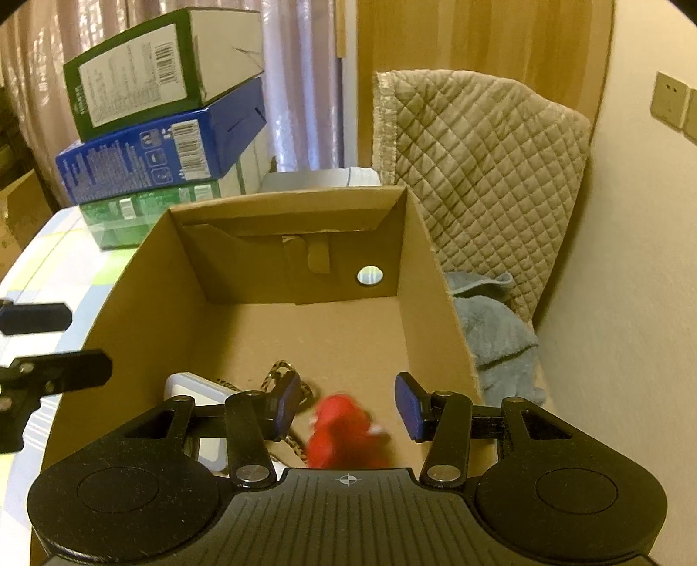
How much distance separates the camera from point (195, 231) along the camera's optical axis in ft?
0.869

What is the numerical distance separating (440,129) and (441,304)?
0.404 m

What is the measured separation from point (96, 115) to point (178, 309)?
290 millimetres

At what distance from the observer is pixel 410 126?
45.0 centimetres

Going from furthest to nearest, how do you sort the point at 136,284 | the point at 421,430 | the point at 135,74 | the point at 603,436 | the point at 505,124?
the point at 603,436, the point at 505,124, the point at 135,74, the point at 136,284, the point at 421,430

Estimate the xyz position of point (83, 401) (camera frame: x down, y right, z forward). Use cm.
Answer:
(5.9, -15.5, 13.9)

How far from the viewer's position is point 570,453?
54 millimetres

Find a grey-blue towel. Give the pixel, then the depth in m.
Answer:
(497, 335), 0.531 m

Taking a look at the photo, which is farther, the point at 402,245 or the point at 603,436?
the point at 603,436

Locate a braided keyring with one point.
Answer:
(279, 375)

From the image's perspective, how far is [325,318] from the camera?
325mm

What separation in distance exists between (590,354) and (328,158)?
4.137ft

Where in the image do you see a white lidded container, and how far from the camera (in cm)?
(192,388), 21.0 cm

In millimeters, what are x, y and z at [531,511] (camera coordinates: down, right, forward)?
(37, 33, 42)

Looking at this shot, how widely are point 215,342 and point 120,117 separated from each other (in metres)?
0.302

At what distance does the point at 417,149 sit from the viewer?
0.476 m

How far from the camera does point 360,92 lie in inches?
18.07

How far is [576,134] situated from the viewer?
42.2cm

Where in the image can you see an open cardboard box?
(244,261)

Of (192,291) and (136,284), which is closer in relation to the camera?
(136,284)

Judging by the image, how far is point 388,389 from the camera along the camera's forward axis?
27.0 centimetres
